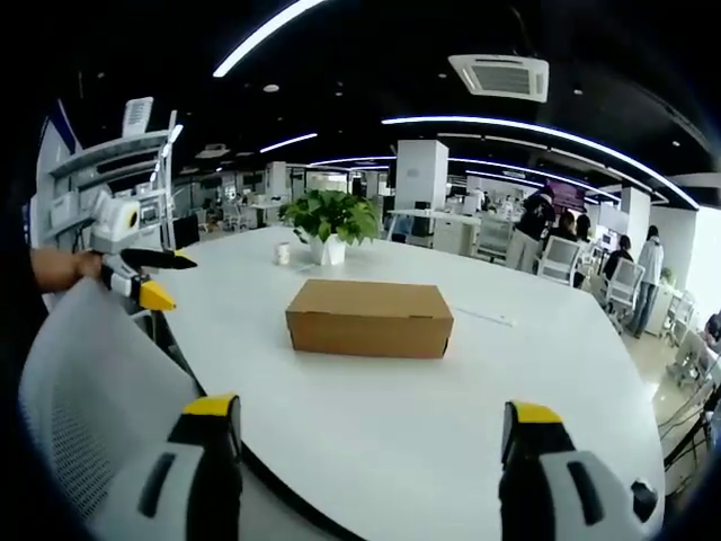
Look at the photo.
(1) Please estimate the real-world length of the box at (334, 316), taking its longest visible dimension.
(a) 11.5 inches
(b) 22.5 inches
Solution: a
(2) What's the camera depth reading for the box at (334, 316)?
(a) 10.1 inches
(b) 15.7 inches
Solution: b
